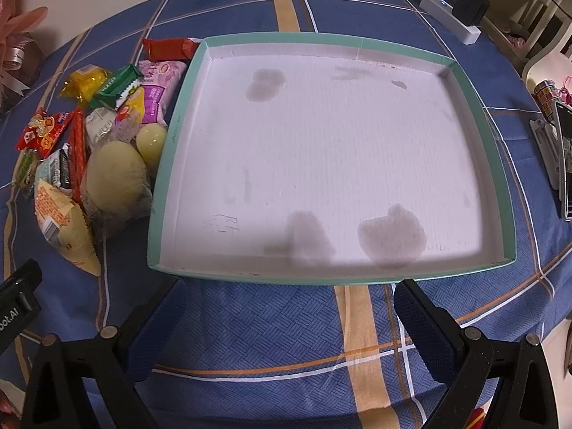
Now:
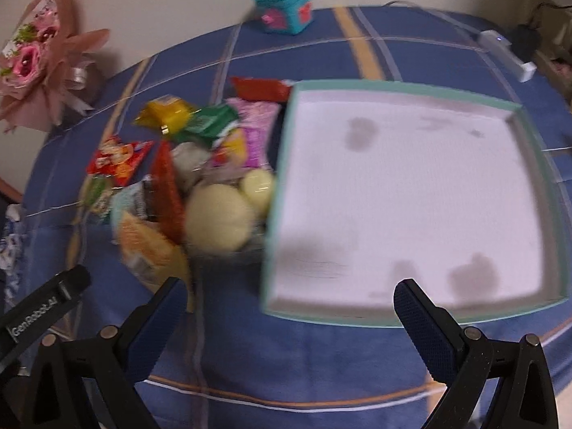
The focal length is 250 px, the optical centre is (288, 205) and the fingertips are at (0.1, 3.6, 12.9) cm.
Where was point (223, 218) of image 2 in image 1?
[112, 173]
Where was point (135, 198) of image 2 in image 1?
[52, 166]
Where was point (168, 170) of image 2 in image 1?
[80, 135]
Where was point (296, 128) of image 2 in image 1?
[196, 82]
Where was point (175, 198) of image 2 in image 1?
[81, 161]
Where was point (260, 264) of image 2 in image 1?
[148, 219]
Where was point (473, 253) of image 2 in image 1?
[391, 206]
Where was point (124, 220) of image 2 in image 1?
[39, 188]
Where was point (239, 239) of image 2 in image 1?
[128, 194]
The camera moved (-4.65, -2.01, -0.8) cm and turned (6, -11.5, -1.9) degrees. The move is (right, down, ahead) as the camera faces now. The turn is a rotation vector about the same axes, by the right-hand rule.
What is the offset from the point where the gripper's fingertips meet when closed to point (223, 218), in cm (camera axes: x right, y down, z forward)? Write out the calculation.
Same point in image 1: (112, 173)
Lens distortion: too large to triangulate
Depth ≈ 18.5 cm
Right of the camera = (x - centre x) · depth / focal length = (223 - 288) · 18.5 / 250 = -4.8 cm
Down from the camera = (y - centre y) · depth / focal length = (218 - 205) · 18.5 / 250 = 1.0 cm
From the fingertips = (right, down, depth) - fingertips = (-4.8, 1.0, 18.5) - (0.1, 3.6, 12.9) = (-4.9, -2.6, 5.6) cm
If I closed now, would that point be between the fingertips? no
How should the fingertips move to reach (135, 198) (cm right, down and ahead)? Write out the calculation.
Same point in image 1: (52, 166)
Lens distortion: too large to triangulate
Depth ≈ 23.4 cm
Right of the camera ≈ -16.5 cm
Down from the camera ≈ -0.8 cm
From the fingertips = (right, down, depth) - fingertips = (-16.5, -0.8, 23.4) - (0.1, 3.6, 12.9) = (-16.6, -4.4, 10.5) cm
If I closed now, would that point be between the fingertips? no
